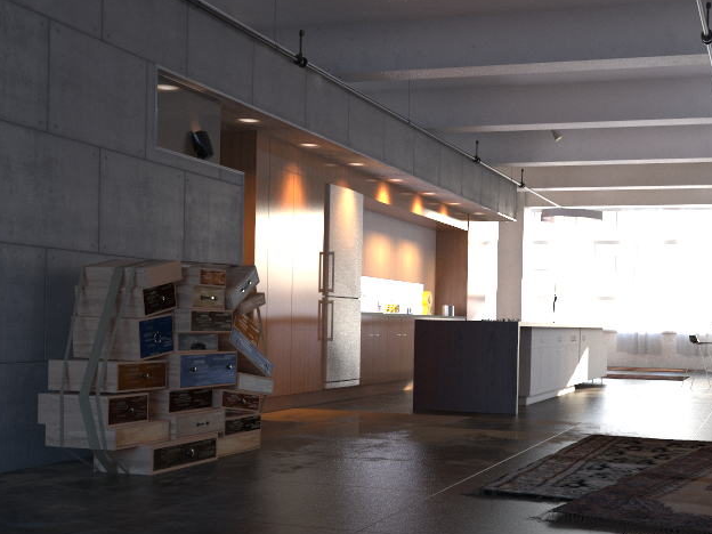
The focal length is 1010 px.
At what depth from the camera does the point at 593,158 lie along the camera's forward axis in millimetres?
15345

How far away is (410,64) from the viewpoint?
10358 mm

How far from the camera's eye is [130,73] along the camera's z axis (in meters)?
7.26

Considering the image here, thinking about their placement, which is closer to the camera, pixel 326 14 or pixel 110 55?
pixel 110 55

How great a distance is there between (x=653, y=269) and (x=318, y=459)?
17868 millimetres

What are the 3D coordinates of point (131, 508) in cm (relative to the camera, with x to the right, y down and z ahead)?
(-107, 116, 492)

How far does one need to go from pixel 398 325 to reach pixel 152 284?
7467mm

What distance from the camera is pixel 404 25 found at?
10405 millimetres

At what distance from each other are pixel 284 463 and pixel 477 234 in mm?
10773

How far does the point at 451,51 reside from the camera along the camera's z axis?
10.2 metres

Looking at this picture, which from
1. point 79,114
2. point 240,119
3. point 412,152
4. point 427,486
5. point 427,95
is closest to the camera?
point 427,486

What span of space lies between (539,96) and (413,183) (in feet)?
6.32

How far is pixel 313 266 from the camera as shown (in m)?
11.0

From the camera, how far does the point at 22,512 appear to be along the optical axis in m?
4.80

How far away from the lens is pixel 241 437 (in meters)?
7.04

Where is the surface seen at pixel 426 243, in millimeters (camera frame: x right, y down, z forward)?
(1117, -370, 16098)

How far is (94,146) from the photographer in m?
6.88

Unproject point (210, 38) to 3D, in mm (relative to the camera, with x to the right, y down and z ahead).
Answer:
(-1117, -1771, 8214)

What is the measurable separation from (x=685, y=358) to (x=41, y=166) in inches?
748

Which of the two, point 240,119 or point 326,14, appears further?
point 326,14

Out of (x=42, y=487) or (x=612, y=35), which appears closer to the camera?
(x=42, y=487)

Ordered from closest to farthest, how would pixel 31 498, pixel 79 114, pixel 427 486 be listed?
pixel 31 498 < pixel 427 486 < pixel 79 114

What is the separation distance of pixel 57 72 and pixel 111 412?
7.14ft
